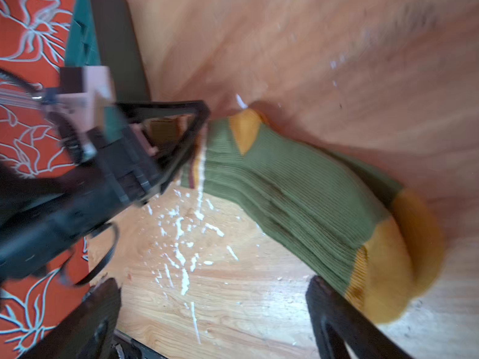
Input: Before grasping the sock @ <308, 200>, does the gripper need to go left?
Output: No
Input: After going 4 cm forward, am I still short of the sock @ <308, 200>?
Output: Yes
